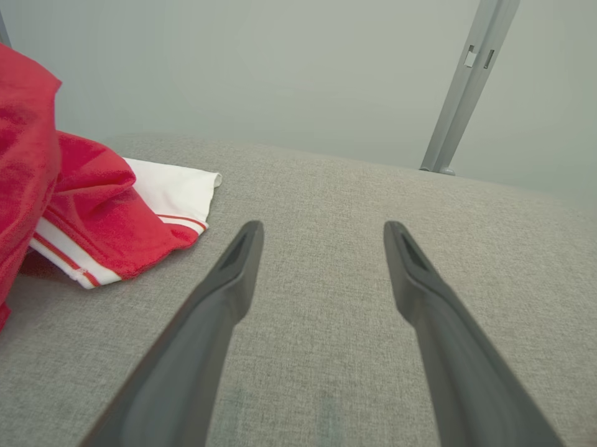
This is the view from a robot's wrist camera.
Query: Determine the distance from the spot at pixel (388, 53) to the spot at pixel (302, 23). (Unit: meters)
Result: approx. 0.176 m
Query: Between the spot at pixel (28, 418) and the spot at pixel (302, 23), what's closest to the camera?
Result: the spot at pixel (28, 418)
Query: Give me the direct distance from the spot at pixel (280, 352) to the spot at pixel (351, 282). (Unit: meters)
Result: approx. 0.073 m
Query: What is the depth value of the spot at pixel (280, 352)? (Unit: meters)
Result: approx. 0.179 m
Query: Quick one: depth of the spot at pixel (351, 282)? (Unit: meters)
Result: approx. 0.222 m
